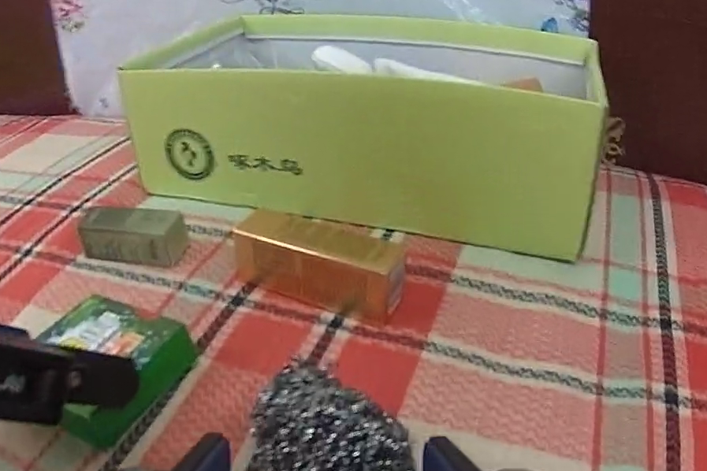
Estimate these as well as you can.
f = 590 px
1. Tell me how long the small gold box seen at (324,265) is, end to end. Measure in centimeters.
8.5 centimetres.
2. Depth-wise, the small gold box seen at (324,265) or the lime-green cardboard box seen at (232,111): which comes first?
The small gold box.
3. Check whether the width of the small gold box seen at (324,265) is under 2 centimetres. Yes or no?
No.
4. Where along the depth axis is the silvery steel-wool scourer ball, counting from the camera? Measure in centimeters.
13.5 centimetres.
